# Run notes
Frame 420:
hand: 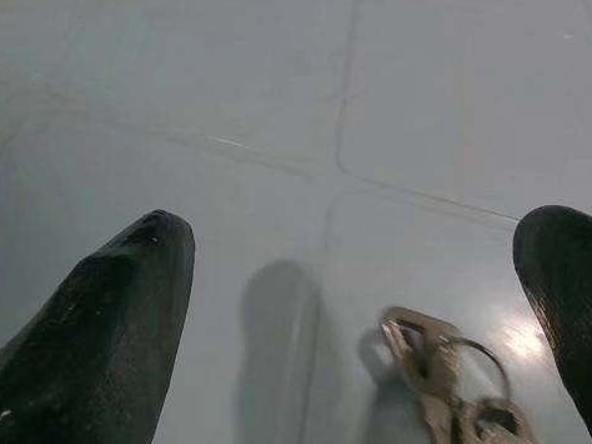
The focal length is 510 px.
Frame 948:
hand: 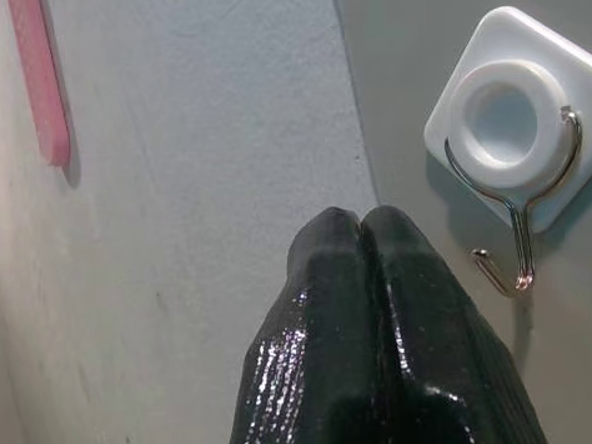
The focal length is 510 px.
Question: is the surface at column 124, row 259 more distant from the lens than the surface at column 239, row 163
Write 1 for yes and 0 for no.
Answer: 1

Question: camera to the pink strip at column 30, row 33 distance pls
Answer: About 43.7 cm

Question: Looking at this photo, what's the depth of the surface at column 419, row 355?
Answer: About 6.1 cm

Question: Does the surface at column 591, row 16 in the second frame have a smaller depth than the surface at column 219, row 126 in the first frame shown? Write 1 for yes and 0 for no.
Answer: 1

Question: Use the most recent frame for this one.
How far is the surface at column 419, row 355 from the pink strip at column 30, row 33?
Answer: About 48.1 cm

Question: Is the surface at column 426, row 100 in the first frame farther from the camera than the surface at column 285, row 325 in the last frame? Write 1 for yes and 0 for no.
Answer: 1

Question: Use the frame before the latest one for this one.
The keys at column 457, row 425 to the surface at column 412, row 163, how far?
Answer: About 8.6 cm

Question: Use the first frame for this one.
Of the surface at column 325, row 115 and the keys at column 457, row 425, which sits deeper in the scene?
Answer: The surface at column 325, row 115

